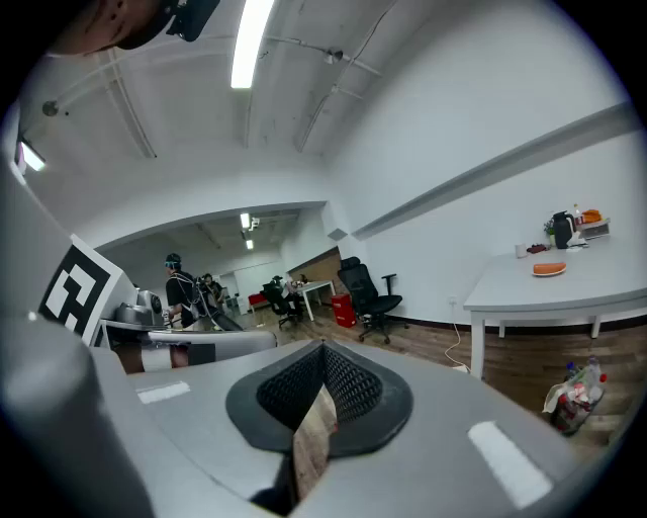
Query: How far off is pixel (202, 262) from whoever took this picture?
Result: Approximately 456 cm.
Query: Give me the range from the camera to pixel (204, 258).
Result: Approximately 461 cm.
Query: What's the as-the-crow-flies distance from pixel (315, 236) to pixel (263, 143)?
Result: Approximately 199 cm.
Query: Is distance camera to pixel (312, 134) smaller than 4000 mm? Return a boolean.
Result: True
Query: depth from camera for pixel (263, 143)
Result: Approximately 194 cm.
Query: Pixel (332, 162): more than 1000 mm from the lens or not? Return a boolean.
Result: True
